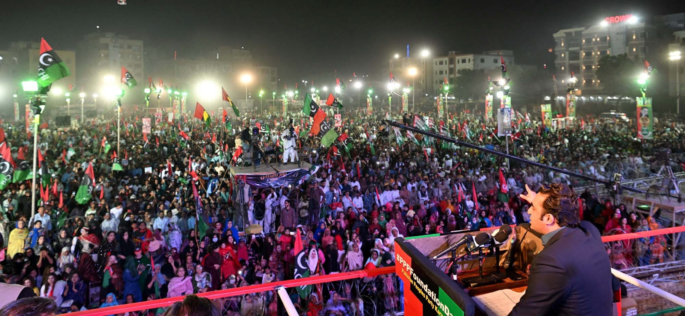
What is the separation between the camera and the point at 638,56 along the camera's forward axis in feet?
192

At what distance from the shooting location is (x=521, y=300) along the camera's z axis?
7.70ft

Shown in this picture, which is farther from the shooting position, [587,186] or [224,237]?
[587,186]

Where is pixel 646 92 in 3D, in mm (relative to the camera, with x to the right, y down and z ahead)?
(30309, -6540, 42562)

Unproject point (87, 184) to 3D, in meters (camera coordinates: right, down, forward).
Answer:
(-6.87, 0.72, 11.51)

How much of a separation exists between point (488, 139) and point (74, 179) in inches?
730

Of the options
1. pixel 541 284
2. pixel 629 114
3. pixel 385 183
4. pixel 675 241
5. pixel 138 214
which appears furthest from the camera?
pixel 629 114

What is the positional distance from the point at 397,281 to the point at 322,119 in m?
9.48

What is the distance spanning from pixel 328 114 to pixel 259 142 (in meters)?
19.9

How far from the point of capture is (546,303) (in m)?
2.23

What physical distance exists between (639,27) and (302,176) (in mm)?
73148

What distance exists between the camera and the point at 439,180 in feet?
45.3

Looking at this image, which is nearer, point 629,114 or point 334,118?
point 334,118

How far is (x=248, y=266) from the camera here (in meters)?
8.20

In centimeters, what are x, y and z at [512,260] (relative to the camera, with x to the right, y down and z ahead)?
(137, 83, 345)

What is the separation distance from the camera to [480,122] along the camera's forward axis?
32.4 m

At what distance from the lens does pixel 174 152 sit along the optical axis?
18.7 m

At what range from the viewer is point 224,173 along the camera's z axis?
44.5ft

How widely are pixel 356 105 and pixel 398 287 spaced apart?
7134cm

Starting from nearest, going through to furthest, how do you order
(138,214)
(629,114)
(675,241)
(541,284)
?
(541,284) < (675,241) < (138,214) < (629,114)

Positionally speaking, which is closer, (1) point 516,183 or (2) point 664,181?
(2) point 664,181

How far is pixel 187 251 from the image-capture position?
8555 millimetres

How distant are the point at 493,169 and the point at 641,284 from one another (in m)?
13.2
